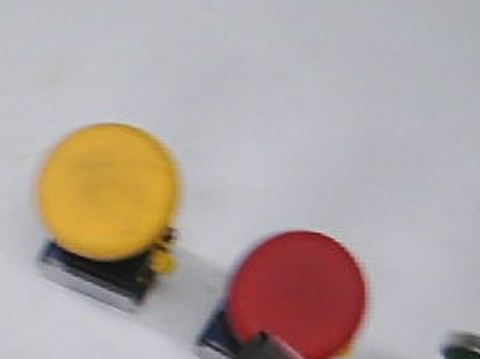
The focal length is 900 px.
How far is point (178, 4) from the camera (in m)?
0.336
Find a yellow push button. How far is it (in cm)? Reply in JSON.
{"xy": [107, 191], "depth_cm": 23.6}
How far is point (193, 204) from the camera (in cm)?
31.8
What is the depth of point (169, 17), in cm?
33.4
